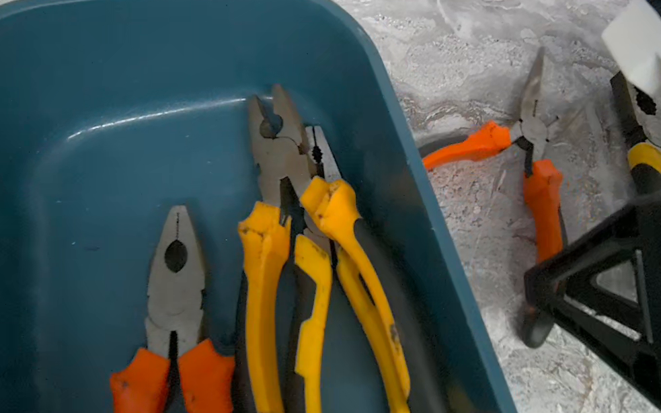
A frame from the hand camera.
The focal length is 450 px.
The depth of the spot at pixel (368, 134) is 19.5 centimeters.
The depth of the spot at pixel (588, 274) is 17.1 centimeters.
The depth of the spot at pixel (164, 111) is 23.2 centimeters.
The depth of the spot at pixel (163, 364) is 18.1 centimeters.
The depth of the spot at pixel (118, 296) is 20.1 centimeters.
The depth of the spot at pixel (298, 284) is 19.2 centimeters.
